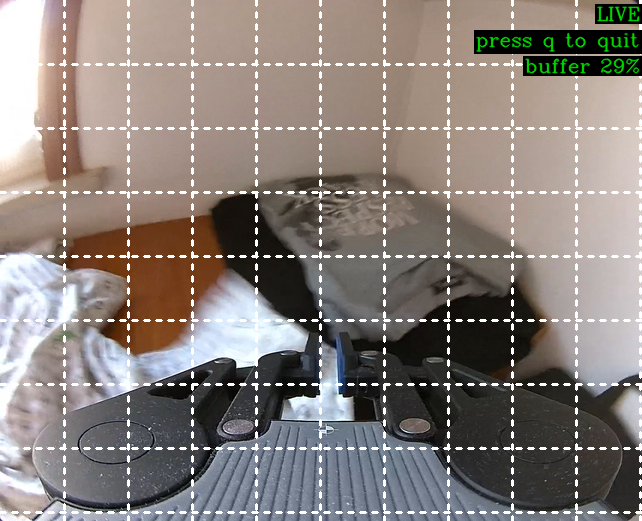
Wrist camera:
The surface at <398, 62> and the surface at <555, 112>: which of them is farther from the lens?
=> surface at <398, 62>
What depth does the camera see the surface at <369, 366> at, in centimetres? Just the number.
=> 9.2
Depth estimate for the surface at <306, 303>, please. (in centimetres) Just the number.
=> 30.2
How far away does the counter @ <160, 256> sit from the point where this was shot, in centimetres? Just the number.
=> 37.7
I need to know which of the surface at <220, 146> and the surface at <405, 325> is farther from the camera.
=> surface at <220, 146>
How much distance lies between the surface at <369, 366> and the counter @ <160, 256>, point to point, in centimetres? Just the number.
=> 37.5
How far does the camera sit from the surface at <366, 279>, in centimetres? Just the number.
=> 31.7
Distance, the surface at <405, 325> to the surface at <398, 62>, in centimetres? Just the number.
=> 49.8
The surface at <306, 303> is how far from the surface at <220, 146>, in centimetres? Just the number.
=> 30.5
